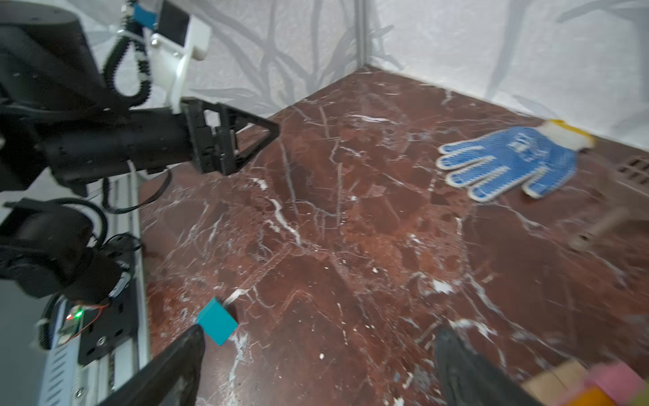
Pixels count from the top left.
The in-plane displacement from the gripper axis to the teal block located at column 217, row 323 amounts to 11.9 cm to the left and 16.1 cm down.
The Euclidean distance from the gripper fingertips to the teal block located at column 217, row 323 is 23.8 cm.
